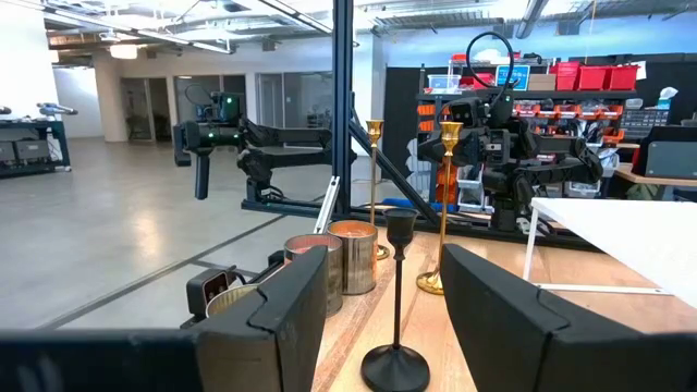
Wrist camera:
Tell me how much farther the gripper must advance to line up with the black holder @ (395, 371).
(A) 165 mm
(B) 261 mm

A

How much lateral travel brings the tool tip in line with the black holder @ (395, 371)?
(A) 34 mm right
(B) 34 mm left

A

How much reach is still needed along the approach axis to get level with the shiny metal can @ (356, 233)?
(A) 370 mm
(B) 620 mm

A

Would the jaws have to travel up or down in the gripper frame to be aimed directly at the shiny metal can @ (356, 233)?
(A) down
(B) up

A

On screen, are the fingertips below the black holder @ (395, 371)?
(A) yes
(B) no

B

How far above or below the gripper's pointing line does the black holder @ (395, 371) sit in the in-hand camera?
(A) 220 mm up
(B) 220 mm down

B

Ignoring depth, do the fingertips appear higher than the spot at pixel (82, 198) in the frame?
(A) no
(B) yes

A

